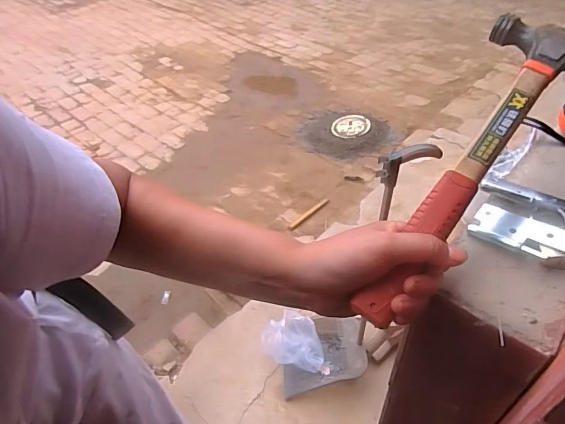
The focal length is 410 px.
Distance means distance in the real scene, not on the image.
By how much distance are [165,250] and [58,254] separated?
9.8cm

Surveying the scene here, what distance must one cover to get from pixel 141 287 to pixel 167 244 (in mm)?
1890

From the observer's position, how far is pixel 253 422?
48.74 inches

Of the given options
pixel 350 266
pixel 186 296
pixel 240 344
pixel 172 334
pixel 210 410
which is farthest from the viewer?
pixel 186 296

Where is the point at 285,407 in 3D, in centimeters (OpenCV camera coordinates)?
(1.1, 61.5, 125.9)

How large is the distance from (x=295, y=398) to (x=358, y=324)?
0.312m

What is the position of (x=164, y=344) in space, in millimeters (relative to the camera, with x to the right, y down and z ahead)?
(-506, 570, 1749)

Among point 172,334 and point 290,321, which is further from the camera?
point 172,334

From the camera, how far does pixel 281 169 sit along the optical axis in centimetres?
283.9

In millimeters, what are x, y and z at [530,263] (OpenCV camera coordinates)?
(204, 43, 325)

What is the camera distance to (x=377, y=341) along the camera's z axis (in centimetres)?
132.2

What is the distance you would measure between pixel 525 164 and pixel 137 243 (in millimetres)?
394

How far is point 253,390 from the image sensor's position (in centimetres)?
129.1

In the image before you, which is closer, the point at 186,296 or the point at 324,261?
the point at 324,261

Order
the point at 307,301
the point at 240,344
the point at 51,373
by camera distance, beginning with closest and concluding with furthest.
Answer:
the point at 307,301 → the point at 51,373 → the point at 240,344

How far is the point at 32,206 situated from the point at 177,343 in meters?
1.640

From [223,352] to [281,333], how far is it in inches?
10.09

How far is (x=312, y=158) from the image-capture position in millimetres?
2804

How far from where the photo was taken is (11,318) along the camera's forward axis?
0.797ft

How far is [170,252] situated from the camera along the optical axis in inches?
13.93

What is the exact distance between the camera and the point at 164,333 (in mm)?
1789

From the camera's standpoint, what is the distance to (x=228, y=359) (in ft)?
4.642

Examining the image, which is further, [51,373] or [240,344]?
[240,344]
